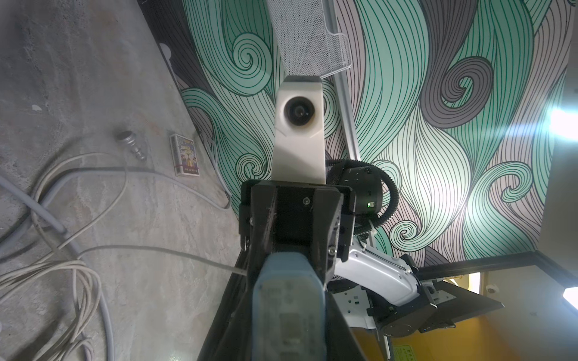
| jaw tip to the case at (289, 306) distance | 0.7 inches |
